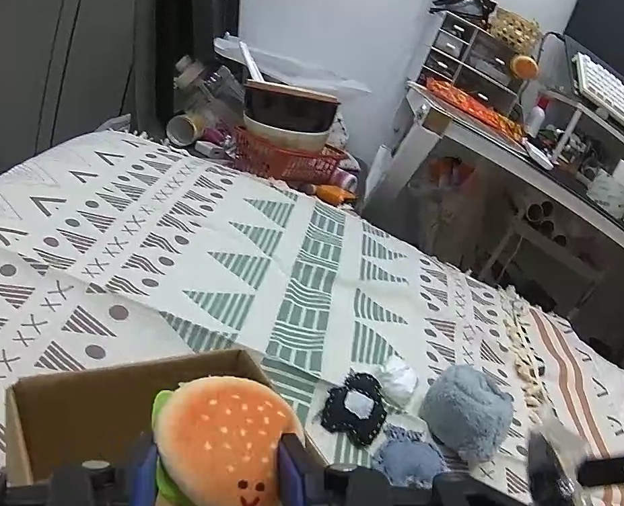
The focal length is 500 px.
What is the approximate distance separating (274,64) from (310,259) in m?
0.452

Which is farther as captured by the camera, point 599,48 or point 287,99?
point 599,48

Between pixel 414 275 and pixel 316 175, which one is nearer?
pixel 414 275

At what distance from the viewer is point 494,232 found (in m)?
1.122

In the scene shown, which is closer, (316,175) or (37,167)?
(37,167)

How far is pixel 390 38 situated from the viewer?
110.5 cm

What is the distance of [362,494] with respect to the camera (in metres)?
0.087

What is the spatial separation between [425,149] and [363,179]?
0.387 metres

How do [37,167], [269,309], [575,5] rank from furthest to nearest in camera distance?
[575,5], [37,167], [269,309]

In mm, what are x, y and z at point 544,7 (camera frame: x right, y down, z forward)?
(568, -588, 990)

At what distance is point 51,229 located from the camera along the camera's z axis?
0.505 metres

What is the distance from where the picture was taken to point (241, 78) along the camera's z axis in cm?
89.5

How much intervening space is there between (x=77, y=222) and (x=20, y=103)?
105.1cm

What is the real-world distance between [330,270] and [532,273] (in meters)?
0.877

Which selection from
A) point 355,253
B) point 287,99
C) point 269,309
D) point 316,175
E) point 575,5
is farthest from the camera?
point 575,5

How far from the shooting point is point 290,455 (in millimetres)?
120

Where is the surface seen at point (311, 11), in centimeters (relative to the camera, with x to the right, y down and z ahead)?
(2.0, -57.9, 110.4)

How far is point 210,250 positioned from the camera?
1.903 feet

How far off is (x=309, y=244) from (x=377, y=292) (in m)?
0.118

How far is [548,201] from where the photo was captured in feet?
3.567

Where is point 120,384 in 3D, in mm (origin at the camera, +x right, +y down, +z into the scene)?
(-112, 77, 273)

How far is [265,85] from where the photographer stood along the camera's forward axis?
75.5 centimetres

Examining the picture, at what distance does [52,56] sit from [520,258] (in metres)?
1.405
